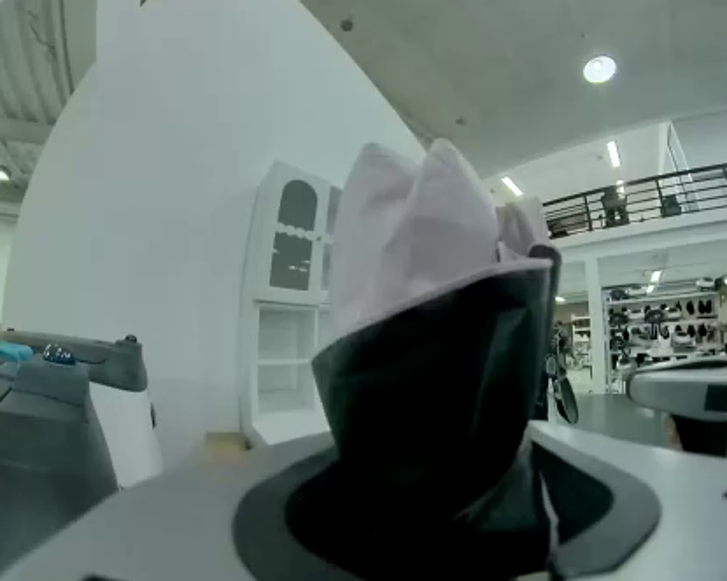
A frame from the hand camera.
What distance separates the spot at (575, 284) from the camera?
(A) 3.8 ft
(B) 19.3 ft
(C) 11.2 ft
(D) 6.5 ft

(C)

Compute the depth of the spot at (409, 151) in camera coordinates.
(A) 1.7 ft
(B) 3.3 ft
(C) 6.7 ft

(C)

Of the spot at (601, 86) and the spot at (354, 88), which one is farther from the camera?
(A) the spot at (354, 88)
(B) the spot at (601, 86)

(B)

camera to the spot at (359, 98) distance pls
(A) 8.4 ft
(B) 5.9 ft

(B)

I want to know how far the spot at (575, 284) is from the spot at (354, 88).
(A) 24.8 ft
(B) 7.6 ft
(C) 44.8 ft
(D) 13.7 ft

(D)

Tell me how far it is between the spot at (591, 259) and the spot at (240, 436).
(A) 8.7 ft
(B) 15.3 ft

(B)

